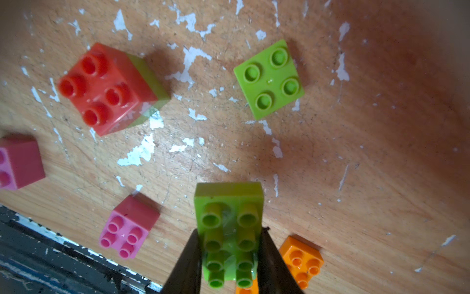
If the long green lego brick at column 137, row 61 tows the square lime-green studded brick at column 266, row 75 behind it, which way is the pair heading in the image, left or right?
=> left
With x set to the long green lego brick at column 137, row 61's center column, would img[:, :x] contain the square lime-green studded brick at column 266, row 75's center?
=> no
